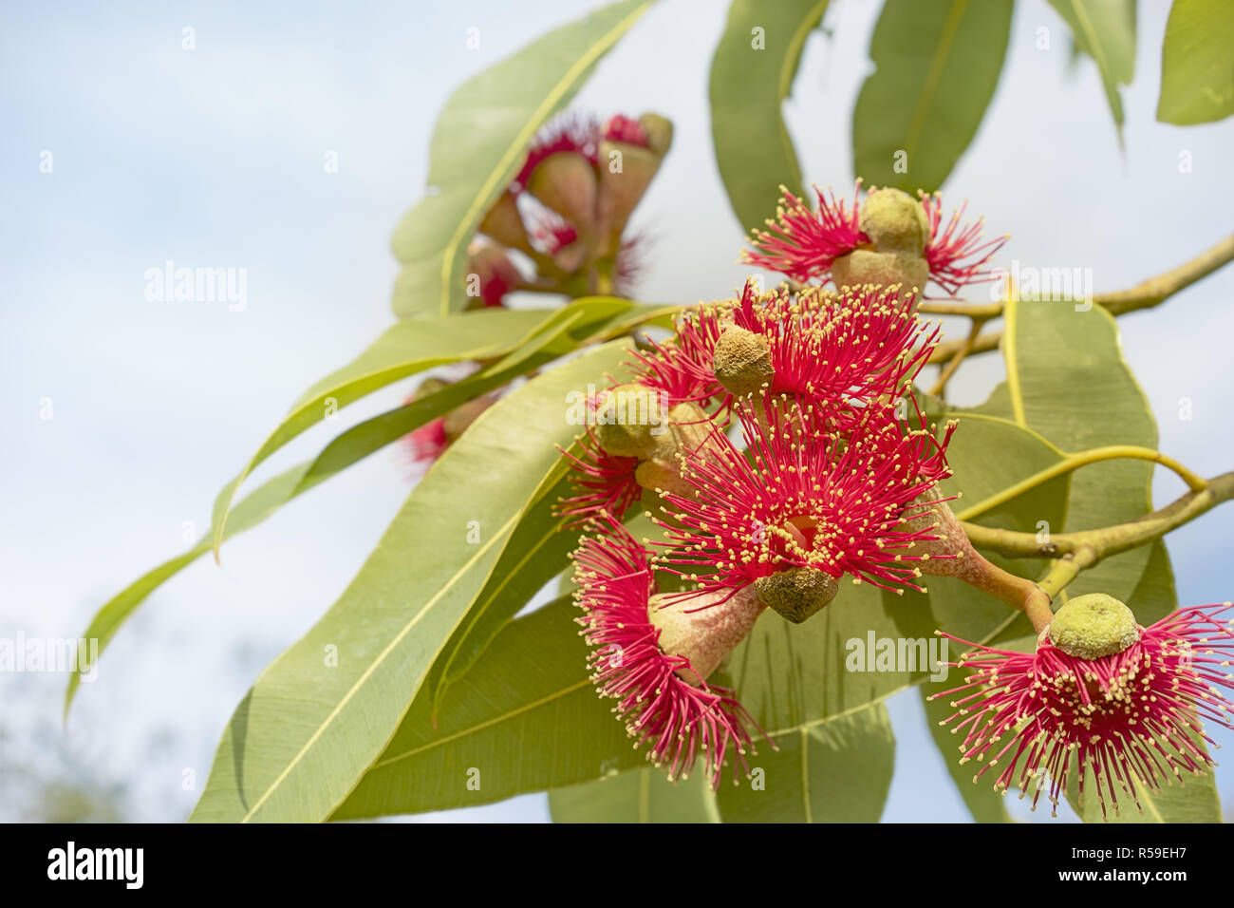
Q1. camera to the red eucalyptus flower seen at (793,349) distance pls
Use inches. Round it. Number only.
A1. 10

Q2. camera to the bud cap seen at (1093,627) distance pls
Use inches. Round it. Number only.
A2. 10

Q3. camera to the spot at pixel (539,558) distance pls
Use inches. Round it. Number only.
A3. 12

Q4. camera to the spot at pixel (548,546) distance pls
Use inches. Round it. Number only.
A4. 12

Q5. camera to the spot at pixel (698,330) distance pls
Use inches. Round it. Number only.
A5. 11

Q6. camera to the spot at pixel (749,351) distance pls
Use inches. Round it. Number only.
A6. 10

